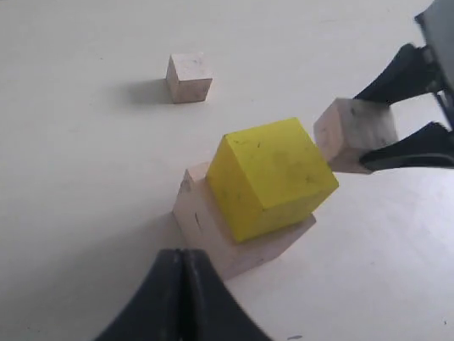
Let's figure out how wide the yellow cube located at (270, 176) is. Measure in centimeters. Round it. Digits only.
8
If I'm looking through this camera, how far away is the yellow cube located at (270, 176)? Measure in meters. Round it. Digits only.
0.27
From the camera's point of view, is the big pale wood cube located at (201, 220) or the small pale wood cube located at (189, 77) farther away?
small pale wood cube
